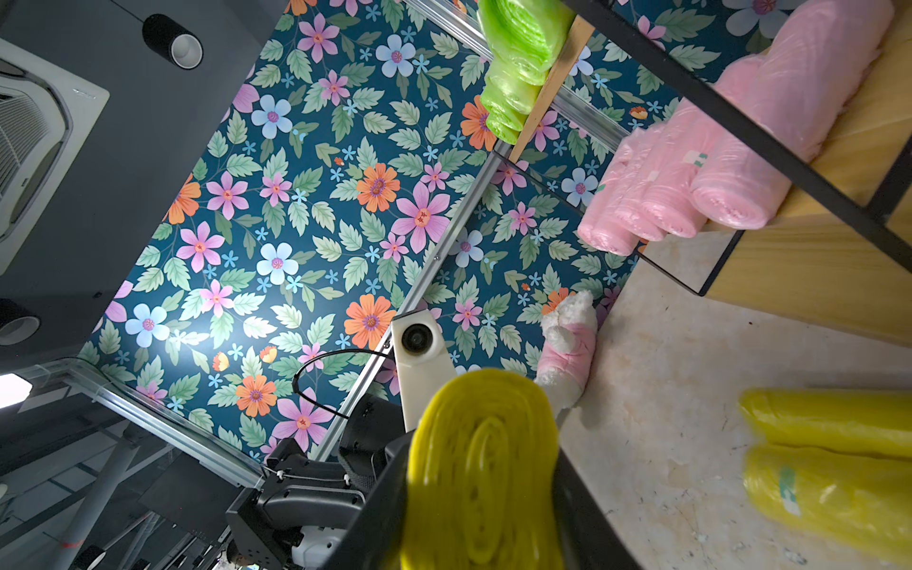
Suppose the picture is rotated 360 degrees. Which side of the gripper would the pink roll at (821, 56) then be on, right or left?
right

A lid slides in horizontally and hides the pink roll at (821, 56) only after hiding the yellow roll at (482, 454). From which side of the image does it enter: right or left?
left

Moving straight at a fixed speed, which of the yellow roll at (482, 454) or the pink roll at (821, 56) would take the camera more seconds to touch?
the pink roll

